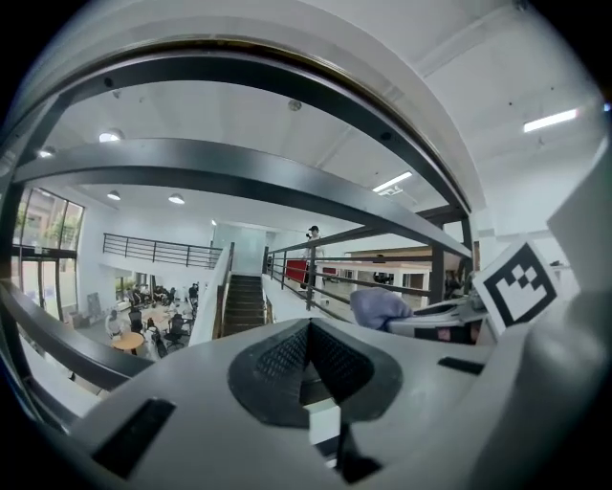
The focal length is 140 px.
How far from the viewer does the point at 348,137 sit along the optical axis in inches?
109.12

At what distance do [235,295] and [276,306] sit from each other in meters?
2.462

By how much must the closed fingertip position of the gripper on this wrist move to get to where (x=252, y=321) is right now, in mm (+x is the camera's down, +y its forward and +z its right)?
(2202, 3905, -1728)

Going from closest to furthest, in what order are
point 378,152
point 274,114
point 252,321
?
point 274,114
point 378,152
point 252,321

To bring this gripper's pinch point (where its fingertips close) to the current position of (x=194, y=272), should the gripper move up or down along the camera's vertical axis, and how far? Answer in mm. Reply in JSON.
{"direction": "down", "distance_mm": 931}

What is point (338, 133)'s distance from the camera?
2.810 metres

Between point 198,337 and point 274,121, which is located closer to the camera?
point 198,337

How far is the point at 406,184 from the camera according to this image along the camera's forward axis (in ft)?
12.762

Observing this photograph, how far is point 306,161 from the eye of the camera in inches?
156.24

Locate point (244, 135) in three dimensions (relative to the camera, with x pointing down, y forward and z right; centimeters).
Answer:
(-289.7, 300.6, -166.7)

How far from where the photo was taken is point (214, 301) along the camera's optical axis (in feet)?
10.189

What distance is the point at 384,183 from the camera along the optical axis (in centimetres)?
350.1

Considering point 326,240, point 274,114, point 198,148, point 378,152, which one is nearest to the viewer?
point 198,148

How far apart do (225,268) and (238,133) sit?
4.098 m

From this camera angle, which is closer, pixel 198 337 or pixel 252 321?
pixel 198 337

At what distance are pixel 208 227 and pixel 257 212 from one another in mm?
2242

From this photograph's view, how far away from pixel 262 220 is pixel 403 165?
5704 mm

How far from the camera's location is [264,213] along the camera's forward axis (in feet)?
20.801

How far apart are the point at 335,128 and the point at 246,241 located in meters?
6.749

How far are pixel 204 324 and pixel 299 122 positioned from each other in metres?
4.529

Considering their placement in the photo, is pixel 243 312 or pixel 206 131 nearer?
pixel 206 131

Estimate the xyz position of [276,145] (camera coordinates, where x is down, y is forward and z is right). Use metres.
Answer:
(-2.760, 3.413, -0.872)

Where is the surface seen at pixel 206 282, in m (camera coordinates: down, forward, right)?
(1.399, 4.983, -4.091)

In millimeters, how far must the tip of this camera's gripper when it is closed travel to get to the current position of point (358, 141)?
3905

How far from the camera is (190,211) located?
514.3 cm

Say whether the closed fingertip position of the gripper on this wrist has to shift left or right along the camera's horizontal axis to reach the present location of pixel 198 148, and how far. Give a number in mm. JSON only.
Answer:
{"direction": "left", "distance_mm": 164}

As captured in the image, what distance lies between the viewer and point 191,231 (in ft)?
17.027
